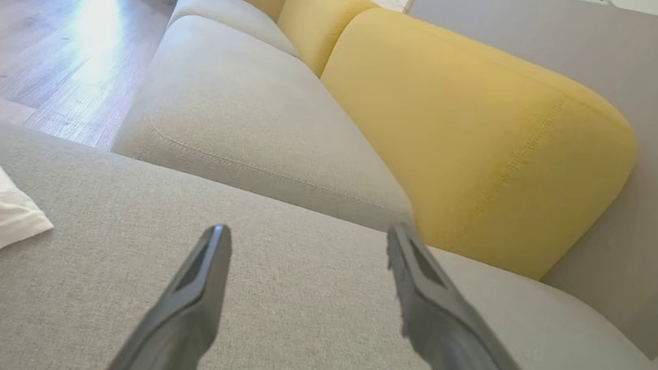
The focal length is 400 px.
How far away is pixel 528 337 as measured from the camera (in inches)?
18.12

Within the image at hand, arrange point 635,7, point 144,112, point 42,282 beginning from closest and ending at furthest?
point 42,282 < point 144,112 < point 635,7

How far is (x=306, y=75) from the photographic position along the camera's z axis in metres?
1.348

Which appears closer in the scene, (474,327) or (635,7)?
(474,327)

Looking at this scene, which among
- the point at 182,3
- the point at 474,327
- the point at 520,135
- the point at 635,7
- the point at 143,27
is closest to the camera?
the point at 474,327

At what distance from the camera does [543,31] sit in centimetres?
114.6

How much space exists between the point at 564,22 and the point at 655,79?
1.084 ft

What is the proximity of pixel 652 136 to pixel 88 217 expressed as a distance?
3.239ft

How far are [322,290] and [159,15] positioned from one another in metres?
3.019

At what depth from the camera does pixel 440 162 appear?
859 millimetres

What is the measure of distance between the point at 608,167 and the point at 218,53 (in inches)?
35.94

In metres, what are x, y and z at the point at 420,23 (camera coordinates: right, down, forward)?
(0.280, -0.497, 1.258)

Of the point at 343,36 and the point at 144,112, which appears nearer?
the point at 144,112

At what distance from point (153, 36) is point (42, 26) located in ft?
2.394

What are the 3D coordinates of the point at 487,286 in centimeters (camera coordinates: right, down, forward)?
(21.4, 13.8, 54.3)

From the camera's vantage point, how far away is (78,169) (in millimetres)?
360

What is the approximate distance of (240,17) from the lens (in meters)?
1.908

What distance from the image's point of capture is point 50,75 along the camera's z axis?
130.0 cm

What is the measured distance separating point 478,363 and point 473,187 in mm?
743

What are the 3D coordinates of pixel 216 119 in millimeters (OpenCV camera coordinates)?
(-189, -110, 662)

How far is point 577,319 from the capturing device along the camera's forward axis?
1.996 ft

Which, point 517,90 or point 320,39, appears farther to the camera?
point 320,39

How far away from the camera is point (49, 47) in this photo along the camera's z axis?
58.53 inches
